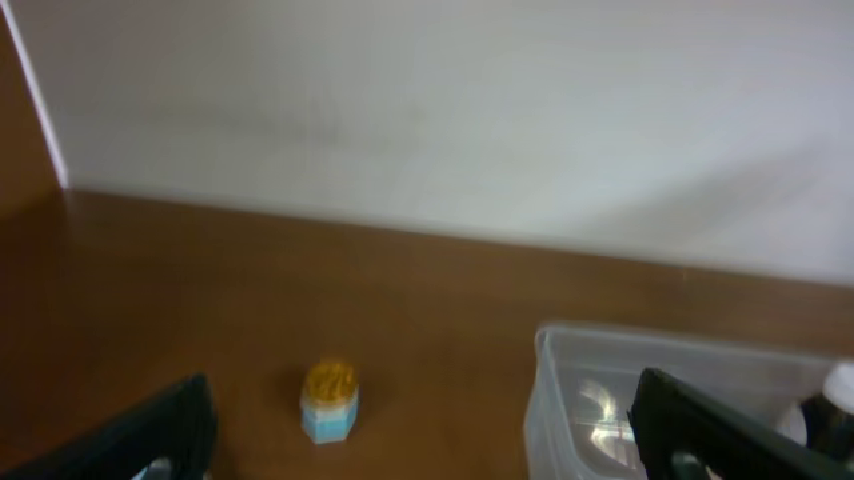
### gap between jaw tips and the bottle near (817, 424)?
Around 37.4 centimetres.

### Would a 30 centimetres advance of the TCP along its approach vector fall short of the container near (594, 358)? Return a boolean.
False

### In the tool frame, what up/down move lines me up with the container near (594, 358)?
16.3 centimetres down.

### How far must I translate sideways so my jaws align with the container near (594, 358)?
13.3 centimetres to the right.

